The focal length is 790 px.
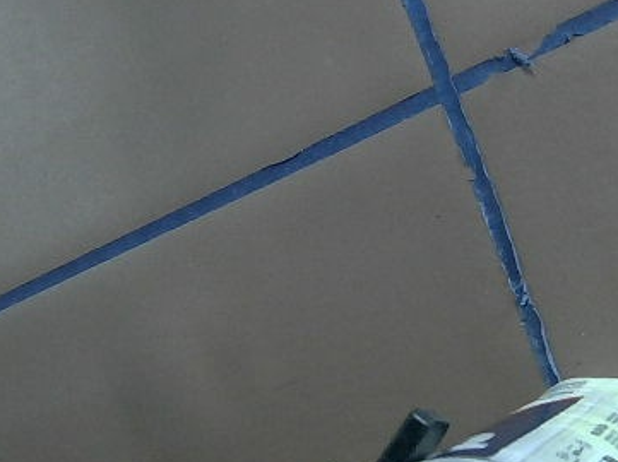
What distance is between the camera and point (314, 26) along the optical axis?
1.424ft

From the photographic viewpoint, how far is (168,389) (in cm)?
47.9

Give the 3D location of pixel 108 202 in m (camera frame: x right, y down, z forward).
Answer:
(-0.125, -0.018, 0.499)

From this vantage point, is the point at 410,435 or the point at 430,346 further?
the point at 430,346

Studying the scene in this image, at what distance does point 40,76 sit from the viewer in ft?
1.720

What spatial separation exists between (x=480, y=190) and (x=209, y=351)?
18.5 cm

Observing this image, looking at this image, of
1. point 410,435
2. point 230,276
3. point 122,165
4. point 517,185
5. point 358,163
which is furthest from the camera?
point 122,165

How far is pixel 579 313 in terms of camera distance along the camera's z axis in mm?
370

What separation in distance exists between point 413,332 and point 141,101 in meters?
0.219

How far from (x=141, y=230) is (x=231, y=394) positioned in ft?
0.380

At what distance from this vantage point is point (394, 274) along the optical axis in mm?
413

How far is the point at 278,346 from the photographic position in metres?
0.445

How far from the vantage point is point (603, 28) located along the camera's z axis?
36.6cm

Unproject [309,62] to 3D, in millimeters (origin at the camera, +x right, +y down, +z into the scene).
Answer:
(0, -92, 436)

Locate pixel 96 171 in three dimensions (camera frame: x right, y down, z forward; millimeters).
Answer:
(-134, -37, 504)

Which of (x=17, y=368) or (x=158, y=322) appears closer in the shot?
(x=158, y=322)

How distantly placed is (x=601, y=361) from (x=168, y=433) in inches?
10.15

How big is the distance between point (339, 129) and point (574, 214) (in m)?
0.131

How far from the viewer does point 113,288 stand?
0.498m

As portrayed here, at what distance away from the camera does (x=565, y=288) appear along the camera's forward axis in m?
0.373

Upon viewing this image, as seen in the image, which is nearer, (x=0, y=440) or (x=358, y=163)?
(x=358, y=163)

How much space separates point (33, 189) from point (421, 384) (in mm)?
290

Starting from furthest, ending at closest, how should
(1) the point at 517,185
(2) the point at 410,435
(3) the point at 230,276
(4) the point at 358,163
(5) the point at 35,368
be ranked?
1. (5) the point at 35,368
2. (3) the point at 230,276
3. (4) the point at 358,163
4. (1) the point at 517,185
5. (2) the point at 410,435
